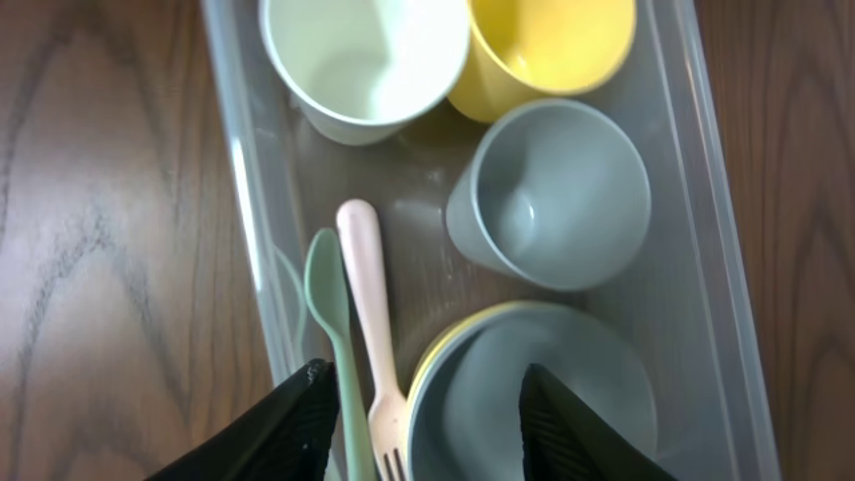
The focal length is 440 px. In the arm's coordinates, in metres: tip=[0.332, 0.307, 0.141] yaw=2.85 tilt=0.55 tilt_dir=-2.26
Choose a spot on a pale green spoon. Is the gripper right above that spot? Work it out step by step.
Pale green spoon: at (325, 285)
Going straight down, the gripper lands at: (362, 323)
Offset right in the image ≈ -0.020 m
Offset up in the image ≈ 0.020 m
Image right, in the arm's axes = (cos(yaw), sin(yaw)) = (cos(2.85), sin(2.85)) = (-0.958, 0.287)
Image up, in the arm's axes = (-sin(yaw), cos(yaw)) = (-0.287, -0.958)
Move = offset right × image right + offset up × image up = -0.020 × (-0.958, 0.287) + 0.020 × (-0.287, -0.958) = (0.013, -0.025) m
New position = tip + move = (0.332, 0.307) + (0.013, -0.025) = (0.345, 0.282) m
Length of the move = √(0.013² + (-0.025)²) = 0.028 m
Lined up (within 0.02 m)? 0.028 ≥ 0.02, so no
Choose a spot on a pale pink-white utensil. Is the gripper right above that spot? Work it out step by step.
Pale pink-white utensil: at (357, 222)
Going straight down, the gripper lands at: (362, 323)
Offset right in the image ≈ -0.004 m
Offset up in the image ≈ 0.054 m
Image right, in the arm's axes = (cos(yaw), sin(yaw)) = (cos(2.85), sin(2.85)) = (-0.958, 0.287)
Image up, in the arm's axes = (-sin(yaw), cos(yaw)) = (-0.287, -0.958)
Move = offset right × image right + offset up × image up = -0.004 × (-0.958, 0.287) + 0.054 × (-0.287, -0.958) = (-0.012, -0.053) m
New position = tip + move = (0.332, 0.307) + (-0.012, -0.053) = (0.320, 0.254) m
Length of the move = √((-0.012)² + (-0.053)²) = 0.054 m
Lined up (within 0.02 m)? 0.054 ≥ 0.02, so no
